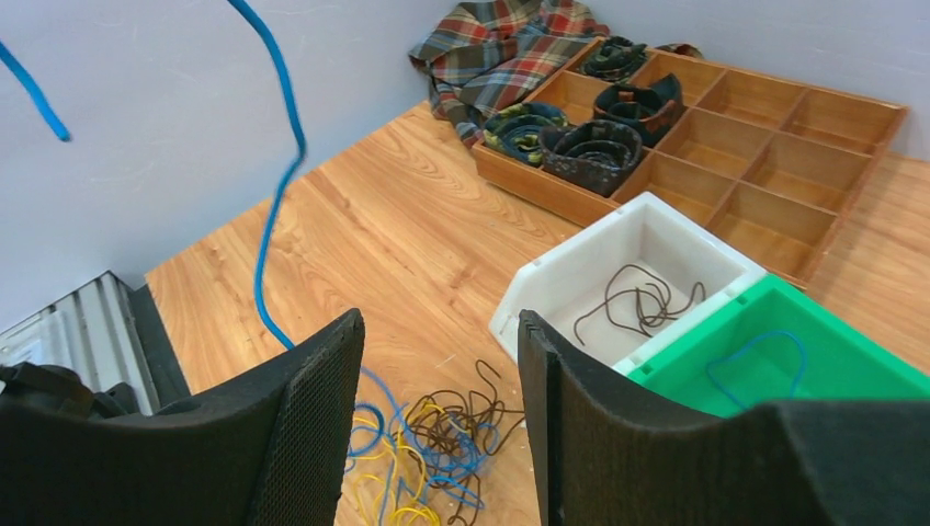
The white bin located at (559, 274): left or right of the hand?
Right
Along the tool's pointing axis, how far past the tip is the white bin located at (559, 274), in m?
0.17 m
Along the tool's pointing axis, how far past the tip is the green bin located at (855, 362), in m?
0.07 m
How far left/right must the TCP travel to sit in line with the green bin located at (855, 362), in m?
0.26 m right
